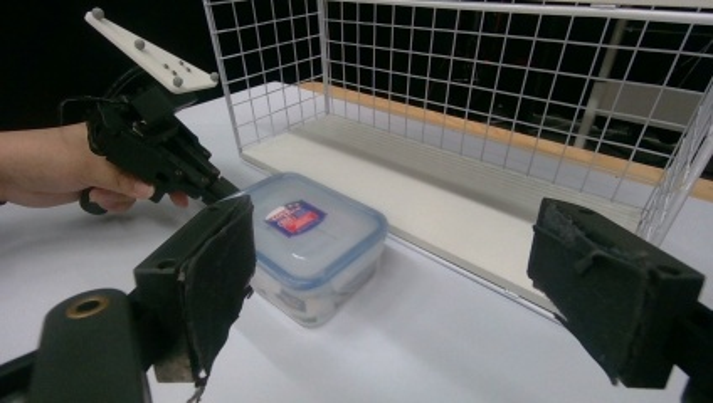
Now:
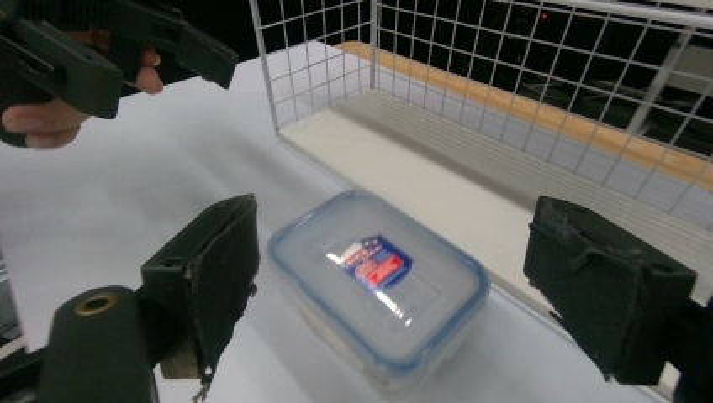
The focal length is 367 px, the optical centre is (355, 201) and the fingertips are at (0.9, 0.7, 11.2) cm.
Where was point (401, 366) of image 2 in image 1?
[310, 281]
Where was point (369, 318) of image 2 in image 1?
[286, 253]
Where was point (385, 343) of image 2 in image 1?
[298, 268]
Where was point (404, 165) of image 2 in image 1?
[355, 170]
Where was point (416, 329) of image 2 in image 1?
[323, 259]
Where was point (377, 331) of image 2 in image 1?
[292, 261]
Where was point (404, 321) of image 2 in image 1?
[314, 253]
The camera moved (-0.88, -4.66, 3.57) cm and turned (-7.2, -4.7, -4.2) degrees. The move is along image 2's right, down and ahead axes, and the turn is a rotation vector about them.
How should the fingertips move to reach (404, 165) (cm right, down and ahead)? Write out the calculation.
Match in image 1: (355, 170)
Lens distortion: small
Without the rotation = (355, 170) rotated by (7.2, 4.7, 4.2) degrees = (390, 124)
Disparity in y = 124 - 165 = -41 px
Pixels from centre = 124 - 201 = -77 px
Depth = (focal length * move down - pixels from centre * move ahead) / disparity = (367 * (-4.66) - (-77) * 3.57) / (-41) = (-1710.22 - (-274.89)) / (-41) = -1435.33 / (-41) = 35.0 cm
Right of the camera = (x - centre x) * depth / focal length = (404 - 355) * 35.0 / 367 = 4.7 cm
Down from the camera = (y - centre y) * depth / focal length = (165 - 201) * 35.0 / 367 = -3.4 cm
Offset = (right, down, depth) - fingertips = (4.7, -3.4, 35.0) - (0.9, 0.7, 11.2) = (3.8, -4.1, 23.8) cm
If I closed now, would that point be between the fingertips? no
